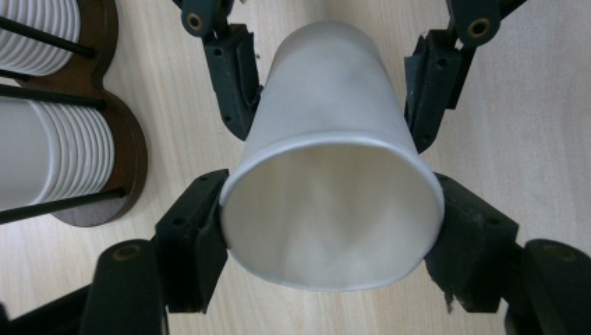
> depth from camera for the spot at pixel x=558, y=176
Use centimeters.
16.6
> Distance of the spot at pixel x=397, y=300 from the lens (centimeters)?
19.1
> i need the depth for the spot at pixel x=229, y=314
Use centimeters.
22.0
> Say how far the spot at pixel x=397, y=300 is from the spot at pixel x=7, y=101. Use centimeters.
25.4
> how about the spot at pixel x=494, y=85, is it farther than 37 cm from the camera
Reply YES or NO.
NO
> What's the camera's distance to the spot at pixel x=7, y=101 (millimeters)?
164
